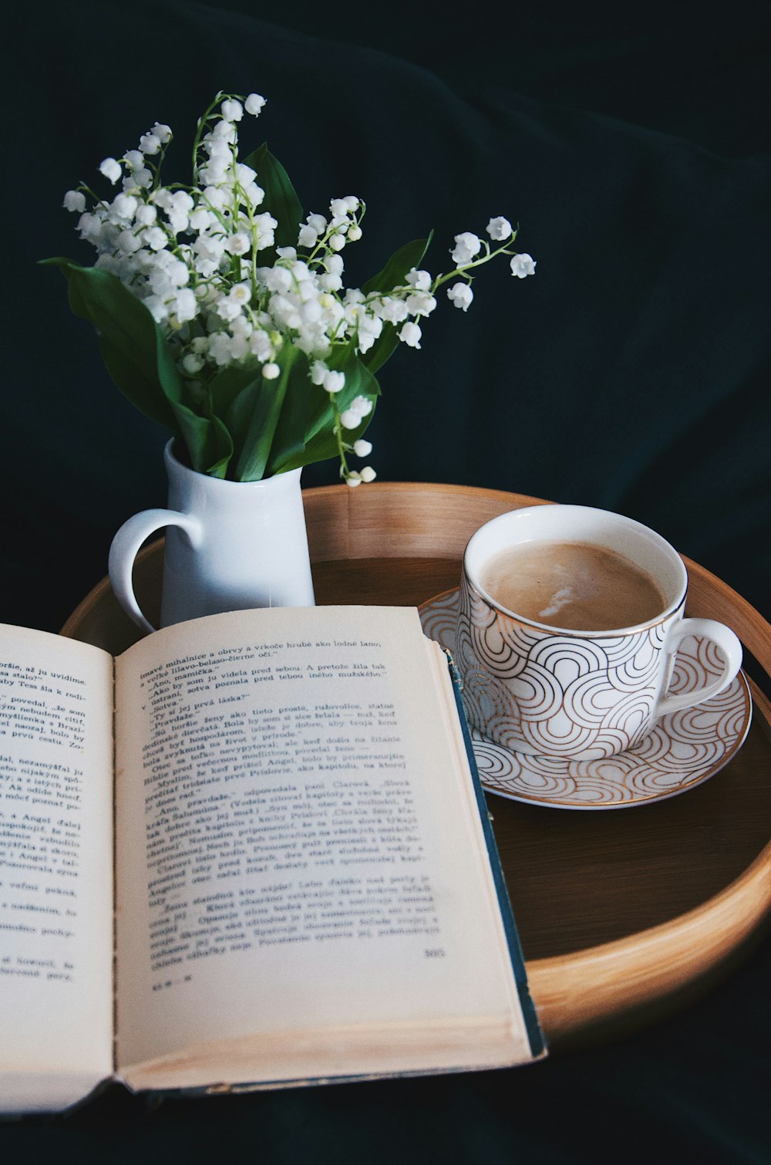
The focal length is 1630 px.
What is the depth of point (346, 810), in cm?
65.7
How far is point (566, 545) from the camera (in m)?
0.798
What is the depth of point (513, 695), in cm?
74.2
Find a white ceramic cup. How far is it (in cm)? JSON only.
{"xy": [567, 662], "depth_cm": 71.8}
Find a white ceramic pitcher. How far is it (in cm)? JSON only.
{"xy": [219, 546], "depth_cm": 75.3}
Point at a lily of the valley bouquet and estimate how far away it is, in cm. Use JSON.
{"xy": [248, 303], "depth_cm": 70.2}
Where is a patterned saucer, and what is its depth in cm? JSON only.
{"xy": [629, 770], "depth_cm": 75.6}
